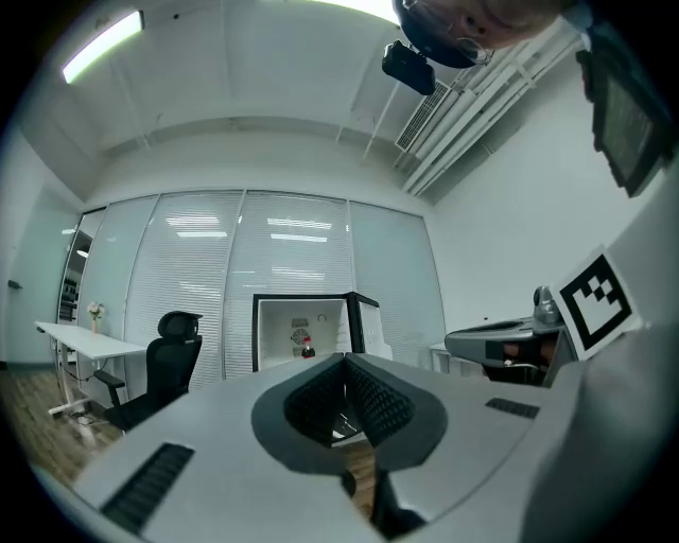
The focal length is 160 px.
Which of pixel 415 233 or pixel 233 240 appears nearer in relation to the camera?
pixel 233 240

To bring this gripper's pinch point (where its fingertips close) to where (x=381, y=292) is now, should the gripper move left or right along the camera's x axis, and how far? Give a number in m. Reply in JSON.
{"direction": "right", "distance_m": 0.364}

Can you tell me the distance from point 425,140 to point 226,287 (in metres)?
2.485

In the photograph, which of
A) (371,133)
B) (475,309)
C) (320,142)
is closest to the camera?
(475,309)

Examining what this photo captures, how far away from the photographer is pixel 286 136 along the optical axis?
70.08 inches

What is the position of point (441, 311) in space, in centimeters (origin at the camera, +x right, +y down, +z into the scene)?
(113.3, 45.4, 162.4)

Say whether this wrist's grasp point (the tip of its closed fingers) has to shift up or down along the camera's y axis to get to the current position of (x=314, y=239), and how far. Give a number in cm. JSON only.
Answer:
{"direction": "up", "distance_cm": 35.6}

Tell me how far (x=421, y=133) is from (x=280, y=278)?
2075 mm

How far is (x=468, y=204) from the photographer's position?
1544 mm

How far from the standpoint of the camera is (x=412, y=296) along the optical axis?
1.569 m

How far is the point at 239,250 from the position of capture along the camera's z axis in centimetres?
123.7

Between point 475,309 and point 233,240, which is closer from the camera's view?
point 233,240

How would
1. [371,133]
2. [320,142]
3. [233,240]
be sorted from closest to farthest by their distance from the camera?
1. [233,240]
2. [371,133]
3. [320,142]

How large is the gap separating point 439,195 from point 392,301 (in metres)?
1.742

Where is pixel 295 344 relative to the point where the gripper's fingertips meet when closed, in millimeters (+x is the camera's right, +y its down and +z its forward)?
(-246, 317, 646)

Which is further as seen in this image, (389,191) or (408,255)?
(389,191)

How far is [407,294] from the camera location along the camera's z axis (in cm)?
156.2

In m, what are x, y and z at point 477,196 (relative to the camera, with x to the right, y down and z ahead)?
(1.556, -0.860, 1.410)

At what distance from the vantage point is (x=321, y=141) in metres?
1.915

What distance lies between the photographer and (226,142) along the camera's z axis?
1.511m

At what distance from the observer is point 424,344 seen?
145.2 cm

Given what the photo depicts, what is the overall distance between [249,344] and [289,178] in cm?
167.0

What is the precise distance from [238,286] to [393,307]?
138.1 centimetres

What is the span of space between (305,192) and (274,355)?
1.517m

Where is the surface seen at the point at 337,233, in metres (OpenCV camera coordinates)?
(-0.043, -0.371, 1.548)

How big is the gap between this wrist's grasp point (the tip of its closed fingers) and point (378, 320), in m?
0.901

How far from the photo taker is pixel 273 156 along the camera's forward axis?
1615 mm
